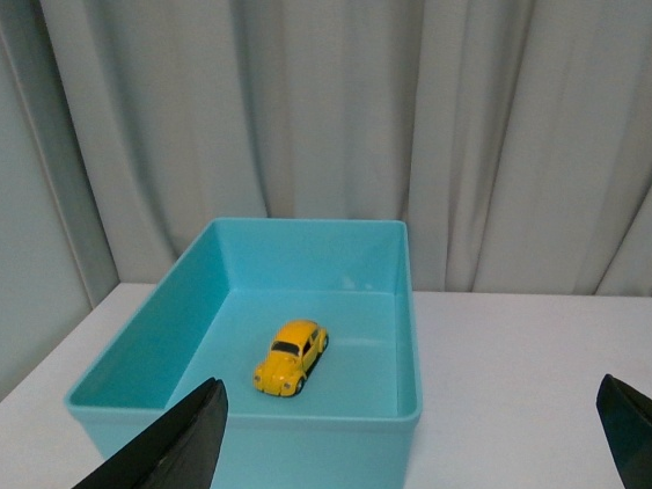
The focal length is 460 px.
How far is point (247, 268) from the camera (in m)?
0.57
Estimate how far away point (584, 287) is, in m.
0.58
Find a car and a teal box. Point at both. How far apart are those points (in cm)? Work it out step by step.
Car: pixel (300, 342), depth ≈ 43.6 cm
Teal box: pixel (249, 294), depth ≈ 59.0 cm
Offset in the image plane ≈ 9.5 cm
Depth offset = 59.0 - 43.6 = 15.4 cm
Straight-line distance = sqrt(offset in the image plane^2 + depth offset^2) = sqrt(9.5^2 + 15.4^2) = 18.1 cm
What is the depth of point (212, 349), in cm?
50.4
